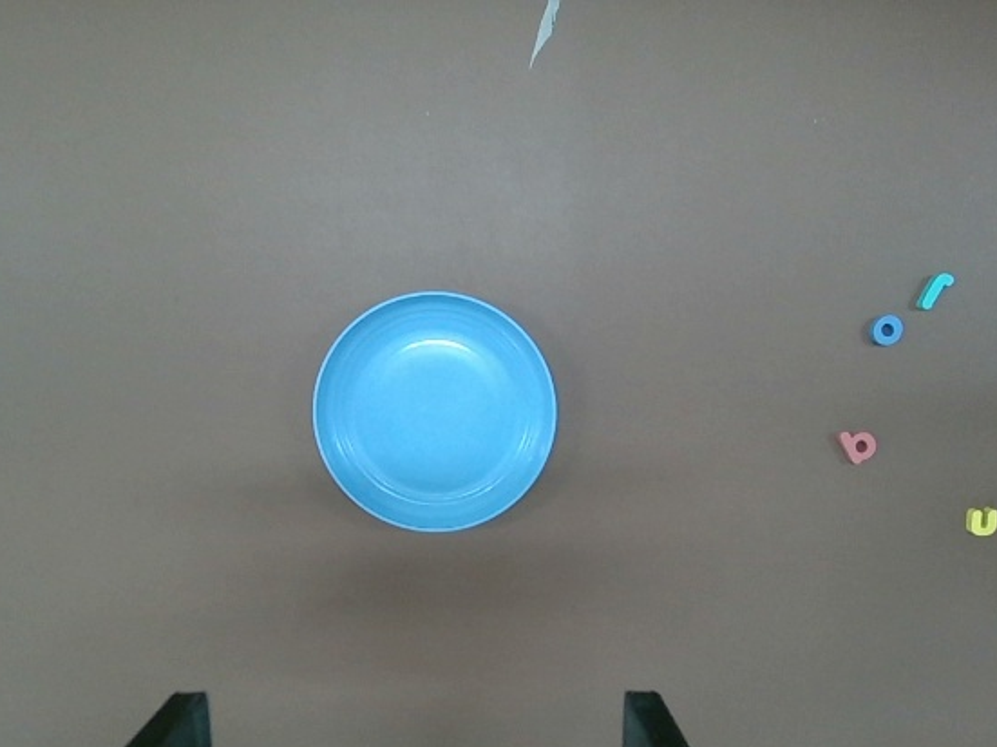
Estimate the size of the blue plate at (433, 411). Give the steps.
Actual size ≈ 19.8 cm
Opposite edges: (313, 411), (558, 411)
Apparent size = 558 − 313 = 245 px
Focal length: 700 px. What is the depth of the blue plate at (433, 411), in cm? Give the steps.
Depth = focal length × actual size / apparent size = 700 × 19.8 / 245 = 56.6 cm
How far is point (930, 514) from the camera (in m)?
0.62
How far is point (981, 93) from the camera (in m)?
0.56
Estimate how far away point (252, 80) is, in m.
0.54
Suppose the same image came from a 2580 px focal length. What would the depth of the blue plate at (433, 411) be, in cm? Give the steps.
Depth = focal length × actual size / apparent size = 2580 × 19.8 / 245 = 208.5 cm
